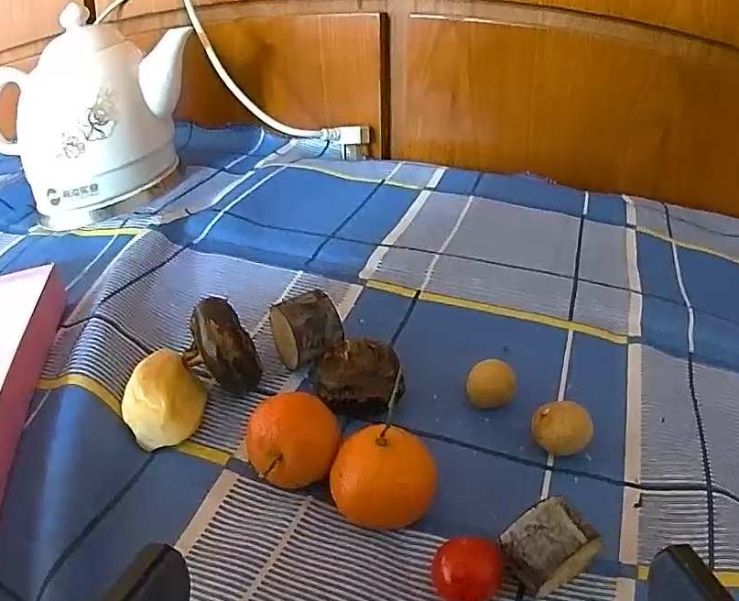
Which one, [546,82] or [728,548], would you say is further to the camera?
[546,82]

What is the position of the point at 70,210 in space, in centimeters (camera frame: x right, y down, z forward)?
(-27.3, -9.0, 45.9)

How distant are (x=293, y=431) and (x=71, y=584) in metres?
0.109

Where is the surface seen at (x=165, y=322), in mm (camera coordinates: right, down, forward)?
(-124, 10, 327)

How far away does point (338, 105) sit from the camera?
0.562 m

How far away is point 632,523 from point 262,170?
432 millimetres

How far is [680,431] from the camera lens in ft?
0.821

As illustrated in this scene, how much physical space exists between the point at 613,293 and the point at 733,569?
20.7 cm

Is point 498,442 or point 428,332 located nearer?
point 498,442

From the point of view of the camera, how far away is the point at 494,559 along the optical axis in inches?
7.03

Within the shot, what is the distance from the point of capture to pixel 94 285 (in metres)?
0.354

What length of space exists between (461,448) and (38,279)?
29.7 cm

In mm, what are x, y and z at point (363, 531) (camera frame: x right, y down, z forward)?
(-4, 92, 211)

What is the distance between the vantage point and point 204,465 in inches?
9.46

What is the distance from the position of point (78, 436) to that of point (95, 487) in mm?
30

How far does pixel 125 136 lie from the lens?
44.6 centimetres

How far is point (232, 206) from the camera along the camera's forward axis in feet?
1.458

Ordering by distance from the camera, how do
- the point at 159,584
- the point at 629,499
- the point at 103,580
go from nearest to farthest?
the point at 159,584 → the point at 103,580 → the point at 629,499

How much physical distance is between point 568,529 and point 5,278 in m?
0.375

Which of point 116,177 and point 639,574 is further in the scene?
point 116,177

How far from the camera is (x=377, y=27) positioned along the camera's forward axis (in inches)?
19.79

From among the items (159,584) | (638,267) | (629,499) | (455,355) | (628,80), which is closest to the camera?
(159,584)

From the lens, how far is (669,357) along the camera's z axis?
297 millimetres
